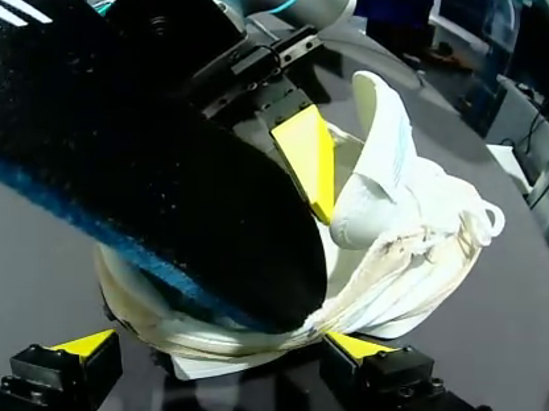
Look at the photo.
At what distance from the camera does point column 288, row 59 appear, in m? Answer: 0.145 meters
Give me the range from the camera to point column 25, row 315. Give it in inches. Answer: 6.4 inches
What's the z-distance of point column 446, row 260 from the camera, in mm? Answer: 156 millimeters
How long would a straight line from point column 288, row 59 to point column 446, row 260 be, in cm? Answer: 15.6 centimeters
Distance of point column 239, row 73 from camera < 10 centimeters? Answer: No
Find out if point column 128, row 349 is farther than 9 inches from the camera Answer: No
